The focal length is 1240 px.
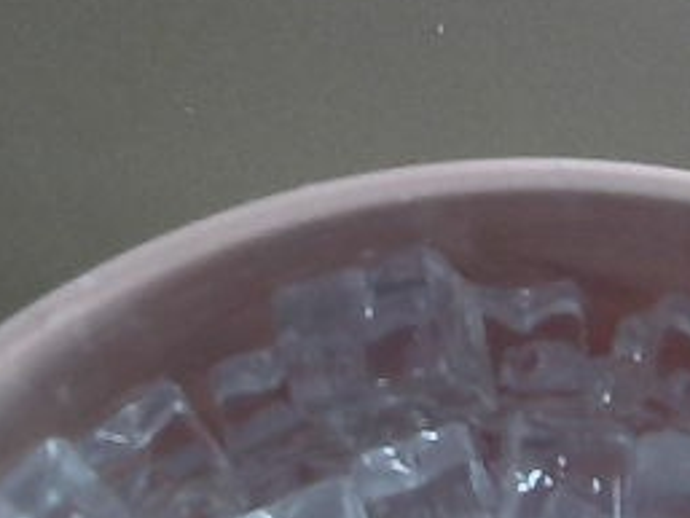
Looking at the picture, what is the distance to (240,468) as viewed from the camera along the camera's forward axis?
18.8 cm

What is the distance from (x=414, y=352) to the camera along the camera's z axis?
0.597ft

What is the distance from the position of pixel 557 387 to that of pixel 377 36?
0.084 m

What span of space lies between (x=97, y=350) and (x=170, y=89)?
8.5 centimetres

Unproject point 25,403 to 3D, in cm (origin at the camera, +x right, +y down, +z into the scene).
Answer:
(-4.1, 1.9, 16.3)

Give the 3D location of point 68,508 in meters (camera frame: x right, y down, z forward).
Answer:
(-0.039, 0.035, 0.178)

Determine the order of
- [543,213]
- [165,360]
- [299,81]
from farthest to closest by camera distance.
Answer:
[299,81] > [165,360] > [543,213]

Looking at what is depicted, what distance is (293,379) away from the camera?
18.5 cm

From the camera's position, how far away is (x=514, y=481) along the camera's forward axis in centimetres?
18.0

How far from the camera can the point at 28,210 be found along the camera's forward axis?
237 mm

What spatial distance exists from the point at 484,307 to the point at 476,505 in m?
0.028

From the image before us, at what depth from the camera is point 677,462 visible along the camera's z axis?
6.93 inches

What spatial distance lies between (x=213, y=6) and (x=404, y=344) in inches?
3.46

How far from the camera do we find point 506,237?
0.165m

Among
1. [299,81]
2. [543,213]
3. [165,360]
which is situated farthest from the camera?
[299,81]

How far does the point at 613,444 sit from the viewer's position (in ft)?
0.591

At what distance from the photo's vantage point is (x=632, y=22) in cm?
23.6

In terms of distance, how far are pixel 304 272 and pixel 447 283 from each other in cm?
2.1

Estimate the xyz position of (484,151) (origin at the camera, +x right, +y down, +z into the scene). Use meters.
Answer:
(0.027, -0.021, 0.237)

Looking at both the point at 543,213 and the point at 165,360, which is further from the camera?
the point at 165,360

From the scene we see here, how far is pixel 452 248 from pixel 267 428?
41mm

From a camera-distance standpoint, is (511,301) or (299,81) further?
(299,81)
